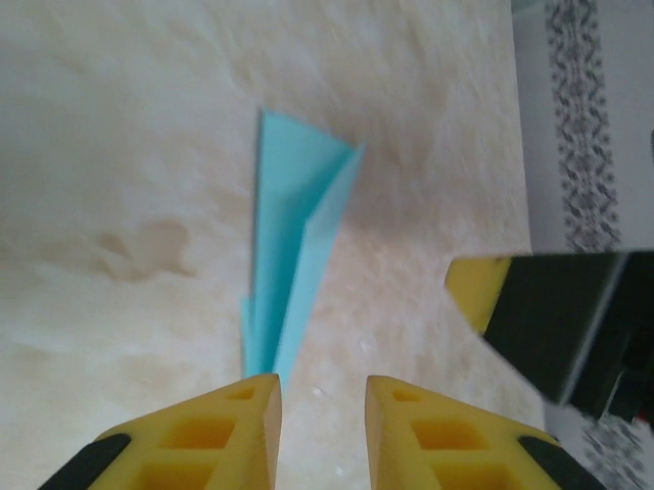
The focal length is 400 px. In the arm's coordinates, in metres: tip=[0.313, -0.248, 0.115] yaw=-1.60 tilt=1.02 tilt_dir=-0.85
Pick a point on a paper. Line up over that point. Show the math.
Paper: at (308, 170)
Going straight down, the gripper lands at: (124, 360)
Gap right in the image ~ 0.101 m
Gap up in the image ~ 0.106 m
Image right, in the arm's axes = (cos(yaw), sin(yaw)) = (cos(-1.60), sin(-1.60)) = (-0.029, -1.000)
Image up, in the arm's axes = (-sin(yaw), cos(yaw)) = (1.000, -0.029)
Move = gap right * image right + gap up * image up = 0.101 * (-0.029, -1.000) + 0.106 * (1.000, -0.029) = (0.103, -0.104) m
New position = tip + move = (0.313, -0.248) + (0.103, -0.104) = (0.416, -0.352) m
Length of the move = sqrt(0.103**2 + (-0.104)**2) = 0.146 m
Lined up before the move (within 0.02 m)? 0.146 >= 0.02, so no
